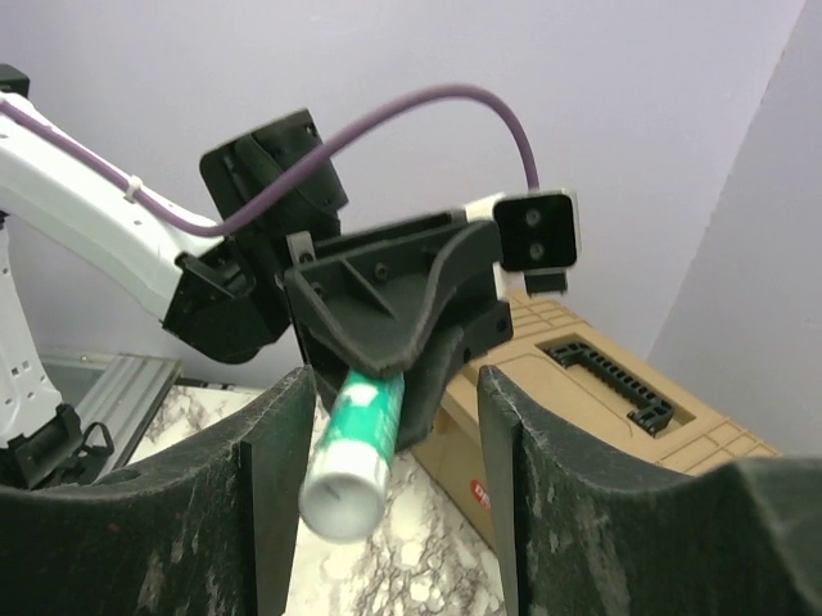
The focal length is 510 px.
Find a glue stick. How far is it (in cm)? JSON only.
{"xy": [343, 490], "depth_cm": 11.0}
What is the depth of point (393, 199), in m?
0.68
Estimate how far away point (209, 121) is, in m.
0.62
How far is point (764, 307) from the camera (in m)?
0.60
